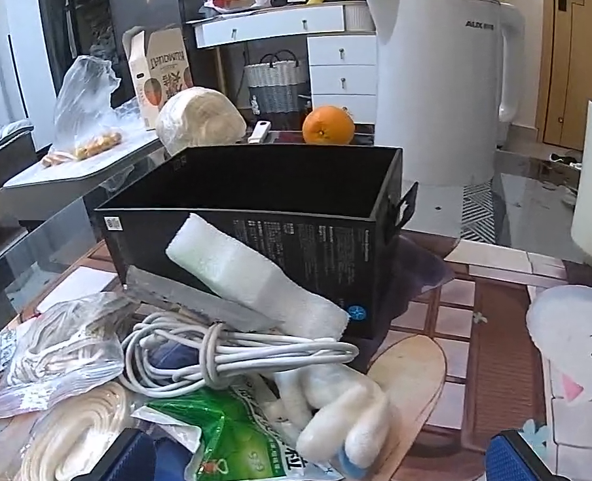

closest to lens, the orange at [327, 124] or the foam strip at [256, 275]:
The foam strip.
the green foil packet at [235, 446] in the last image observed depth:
13.3 cm.
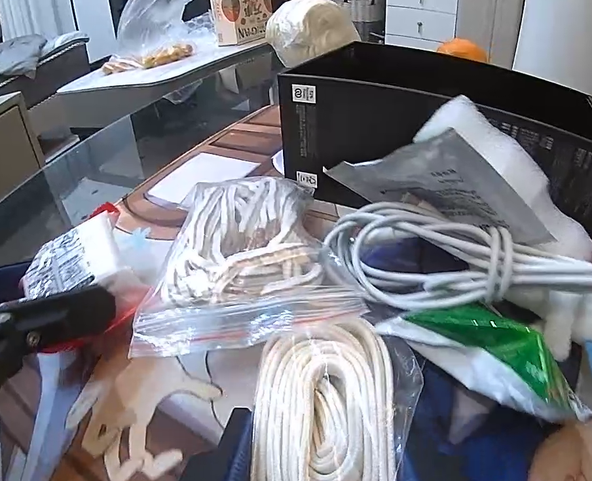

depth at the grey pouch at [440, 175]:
12.8 cm.
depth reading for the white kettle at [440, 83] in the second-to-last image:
36.2 cm.
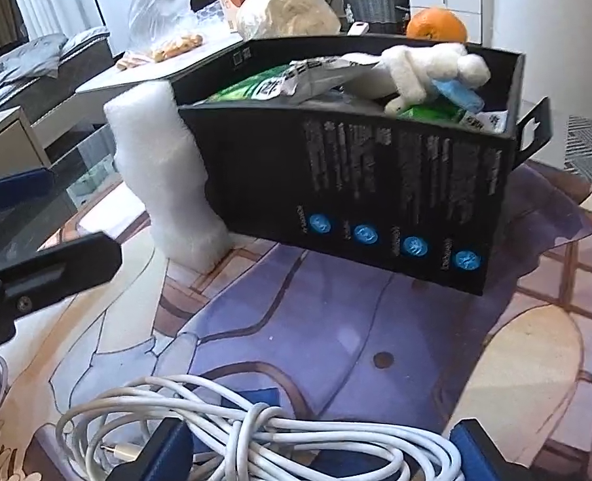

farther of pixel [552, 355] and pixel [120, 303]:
Pixel [120, 303].
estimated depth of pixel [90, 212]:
27.0 cm.
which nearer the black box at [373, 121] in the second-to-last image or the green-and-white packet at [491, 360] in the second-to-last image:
The green-and-white packet.
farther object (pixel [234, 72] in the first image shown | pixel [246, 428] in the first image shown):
Pixel [234, 72] in the first image shown.
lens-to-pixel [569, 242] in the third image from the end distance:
29.9 cm.
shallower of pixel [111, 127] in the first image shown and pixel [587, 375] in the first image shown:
Pixel [587, 375] in the first image shown.
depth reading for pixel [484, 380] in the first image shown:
18.1 cm.
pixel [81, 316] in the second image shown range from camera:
13.4 cm.
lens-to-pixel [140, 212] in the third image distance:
25.1 cm.
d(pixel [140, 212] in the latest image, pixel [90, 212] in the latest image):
5.3 cm.
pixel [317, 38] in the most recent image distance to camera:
23.5 cm.
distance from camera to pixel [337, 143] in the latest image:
14.2 cm.
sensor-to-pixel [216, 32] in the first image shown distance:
198.0 cm.
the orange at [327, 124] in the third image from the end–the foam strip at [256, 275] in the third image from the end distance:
34.5 cm.
